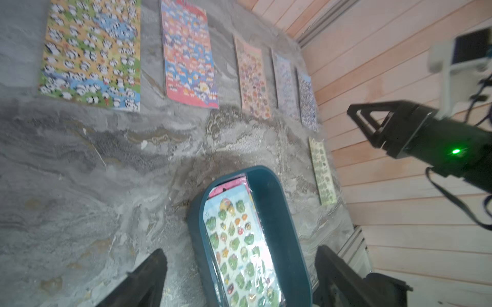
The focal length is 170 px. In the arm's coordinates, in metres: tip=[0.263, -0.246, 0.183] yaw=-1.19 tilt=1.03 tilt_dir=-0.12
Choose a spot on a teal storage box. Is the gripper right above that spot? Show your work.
Teal storage box: at (276, 212)
Spot straight below the gripper: (157, 240)
Offset right in the picture ≈ 0.179 m
Offset up in the picture ≈ 0.038 m
Picture right, in the arm's axes = (cos(yaw), sin(yaw)) = (cos(-1.19), sin(-1.19)) = (0.372, -0.928)
Picture up, in the arm's axes = (-sin(yaw), cos(yaw)) = (0.928, 0.372)
Move = offset right · picture right + offset up · picture up = 0.179 · (0.372, -0.928) + 0.038 · (0.928, 0.372) = (0.102, -0.152) m
New position = tip + move = (0.263, -0.246) + (0.102, -0.152) = (0.365, -0.398) m
Distance to move = √(0.102² + (-0.152)²) = 0.183 m
Lined up (within 0.02 m)? 0.183 ≥ 0.02, so no
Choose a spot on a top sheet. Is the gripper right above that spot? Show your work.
Top sheet: at (239, 248)
Spot straight below the gripper: (157, 240)
Offset right in the picture ≈ 0.115 m
Offset up in the picture ≈ -0.013 m
Picture right, in the arm's axes = (cos(yaw), sin(yaw)) = (cos(-1.19), sin(-1.19)) = (0.372, -0.928)
Picture up, in the arm's axes = (-sin(yaw), cos(yaw)) = (0.928, 0.372)
Move = offset right · picture right + offset up · picture up = 0.115 · (0.372, -0.928) + (-0.013) · (0.928, 0.372) = (0.031, -0.112) m
New position = tip + move = (0.263, -0.246) + (0.031, -0.112) = (0.294, -0.358) m
Distance to move = √(0.031² + (-0.112)²) = 0.116 m
Lined up (within 0.02 m)? 0.116 ≥ 0.02, so no
